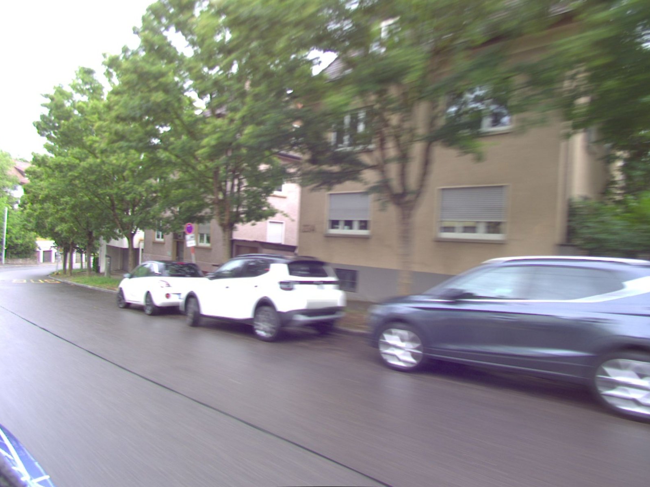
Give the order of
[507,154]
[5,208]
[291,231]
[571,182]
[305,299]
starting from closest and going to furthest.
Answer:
[305,299] < [571,182] < [507,154] < [291,231] < [5,208]

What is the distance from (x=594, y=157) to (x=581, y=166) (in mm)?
2009

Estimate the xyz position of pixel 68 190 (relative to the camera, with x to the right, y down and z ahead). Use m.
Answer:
(-12.23, -2.46, 19.42)

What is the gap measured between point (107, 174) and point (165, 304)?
40.5 ft

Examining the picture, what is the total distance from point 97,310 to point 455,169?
11.1 m

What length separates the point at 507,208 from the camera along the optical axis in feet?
35.5

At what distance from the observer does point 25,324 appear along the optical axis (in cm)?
864

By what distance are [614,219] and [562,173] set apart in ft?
5.23

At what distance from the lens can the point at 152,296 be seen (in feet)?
34.4

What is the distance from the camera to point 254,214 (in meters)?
14.7

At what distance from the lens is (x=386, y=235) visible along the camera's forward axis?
13.4m

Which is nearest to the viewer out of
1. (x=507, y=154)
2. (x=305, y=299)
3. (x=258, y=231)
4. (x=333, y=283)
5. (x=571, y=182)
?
(x=305, y=299)

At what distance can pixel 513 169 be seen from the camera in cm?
1075

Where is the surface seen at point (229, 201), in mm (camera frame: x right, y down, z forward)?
(-3150, -1342, 13442)

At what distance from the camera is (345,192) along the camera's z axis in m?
14.6

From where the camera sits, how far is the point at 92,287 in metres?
22.1

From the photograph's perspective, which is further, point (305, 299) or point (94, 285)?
point (94, 285)

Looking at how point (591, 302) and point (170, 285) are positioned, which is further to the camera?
point (170, 285)

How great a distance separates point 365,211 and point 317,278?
6.81 metres

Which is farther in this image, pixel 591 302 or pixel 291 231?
pixel 291 231

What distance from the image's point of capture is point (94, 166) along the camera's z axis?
16701 mm

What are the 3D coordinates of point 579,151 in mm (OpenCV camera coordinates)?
(7128, -2500, 11246)

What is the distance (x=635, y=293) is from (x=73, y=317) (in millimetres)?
11143
